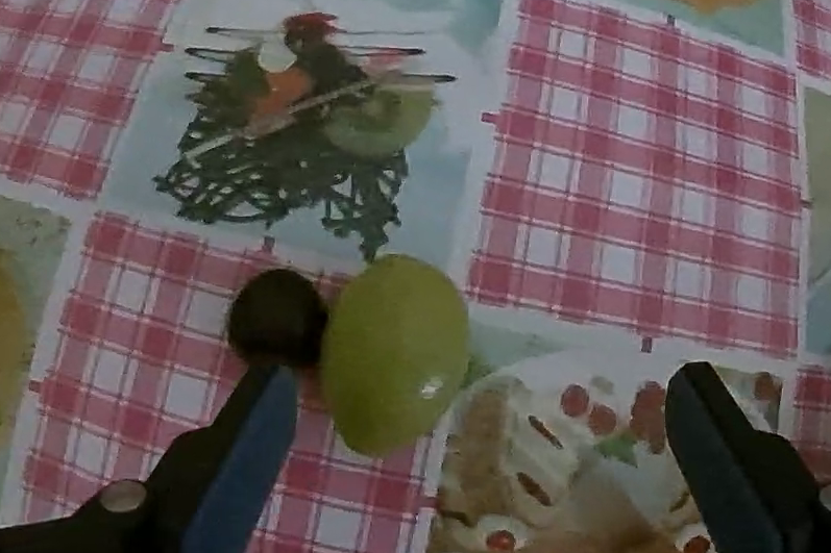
Query: Test: the green fruit @ (397, 335) width greater than 0.08m?
Result: nope
